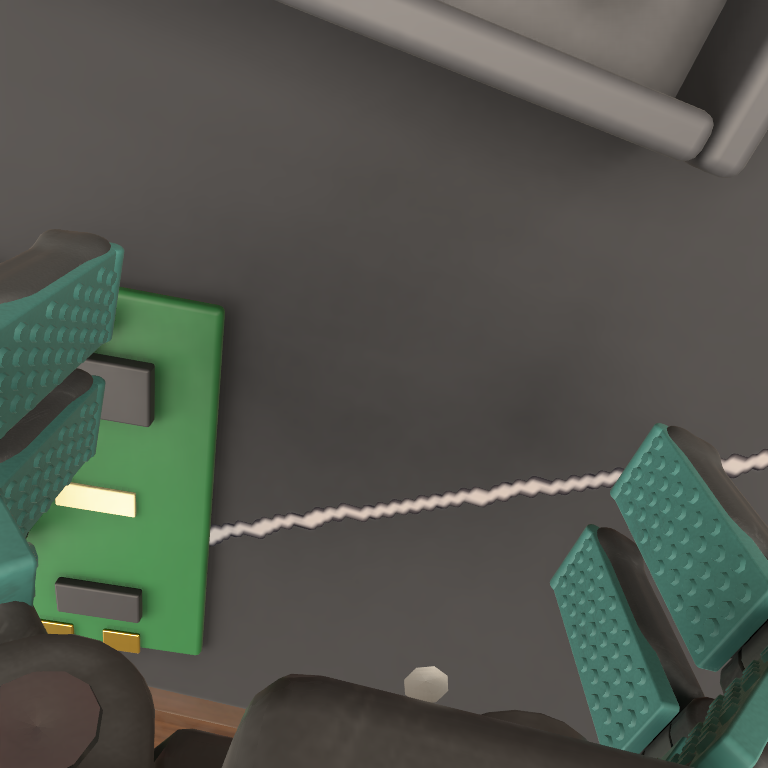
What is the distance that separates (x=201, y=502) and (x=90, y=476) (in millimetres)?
36

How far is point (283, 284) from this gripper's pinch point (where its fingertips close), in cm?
5.7

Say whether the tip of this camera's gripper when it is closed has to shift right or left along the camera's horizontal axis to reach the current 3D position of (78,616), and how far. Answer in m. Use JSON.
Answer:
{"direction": "left", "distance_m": 0.111}

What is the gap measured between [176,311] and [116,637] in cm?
14.1

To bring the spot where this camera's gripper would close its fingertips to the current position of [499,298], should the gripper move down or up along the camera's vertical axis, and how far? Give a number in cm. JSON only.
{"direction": "up", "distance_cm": 3.5}

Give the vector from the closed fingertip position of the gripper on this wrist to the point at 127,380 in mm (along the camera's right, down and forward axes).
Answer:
(-69, -13, 40)

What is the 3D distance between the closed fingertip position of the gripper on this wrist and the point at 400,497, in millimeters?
76

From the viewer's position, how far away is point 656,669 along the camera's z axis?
0.112 metres

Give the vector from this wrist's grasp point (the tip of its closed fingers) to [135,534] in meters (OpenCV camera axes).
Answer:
(-0.081, 0.040, 0.076)

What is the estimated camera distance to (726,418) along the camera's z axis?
187mm

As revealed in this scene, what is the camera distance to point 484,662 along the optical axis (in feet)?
0.810

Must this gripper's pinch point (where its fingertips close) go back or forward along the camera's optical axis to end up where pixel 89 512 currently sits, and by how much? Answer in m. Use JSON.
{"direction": "forward", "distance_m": 0.071}

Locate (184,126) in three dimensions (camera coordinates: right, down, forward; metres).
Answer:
(-0.049, -0.063, 0.151)

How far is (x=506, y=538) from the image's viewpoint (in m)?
0.214

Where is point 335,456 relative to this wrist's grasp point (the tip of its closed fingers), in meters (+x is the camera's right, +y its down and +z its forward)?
(-0.012, 0.012, 0.063)

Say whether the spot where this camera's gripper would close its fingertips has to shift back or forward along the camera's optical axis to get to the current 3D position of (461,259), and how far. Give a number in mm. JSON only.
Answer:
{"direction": "forward", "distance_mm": 30}

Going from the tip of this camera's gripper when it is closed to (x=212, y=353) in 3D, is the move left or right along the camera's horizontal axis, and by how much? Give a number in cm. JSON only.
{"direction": "left", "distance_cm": 4.5}

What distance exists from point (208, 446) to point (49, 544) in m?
0.075

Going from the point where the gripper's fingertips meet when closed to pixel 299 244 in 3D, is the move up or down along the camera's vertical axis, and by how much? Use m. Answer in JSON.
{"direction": "up", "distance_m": 0.049}

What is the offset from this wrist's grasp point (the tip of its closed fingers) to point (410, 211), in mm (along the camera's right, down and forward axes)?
(11, -56, 24)
